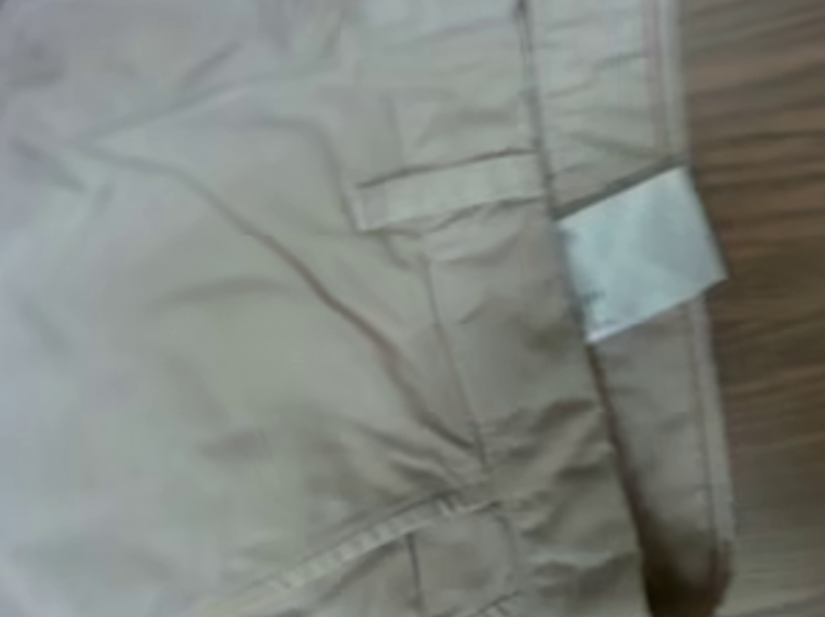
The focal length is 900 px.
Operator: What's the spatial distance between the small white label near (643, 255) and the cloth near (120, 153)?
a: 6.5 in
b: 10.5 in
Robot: a
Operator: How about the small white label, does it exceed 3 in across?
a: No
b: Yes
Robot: a
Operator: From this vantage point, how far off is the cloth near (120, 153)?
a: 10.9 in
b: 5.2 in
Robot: a
